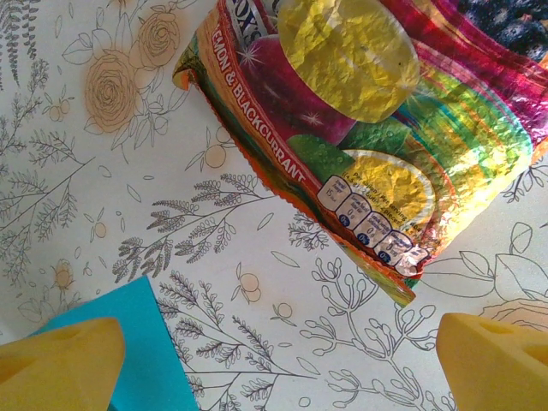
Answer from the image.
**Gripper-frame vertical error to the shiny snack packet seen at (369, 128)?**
Move the gripper 51 millimeters up.

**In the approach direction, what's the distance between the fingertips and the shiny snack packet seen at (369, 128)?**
28 millimeters from the fingertips.

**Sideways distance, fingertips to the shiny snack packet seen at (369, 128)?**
26 millimeters to the right or so.

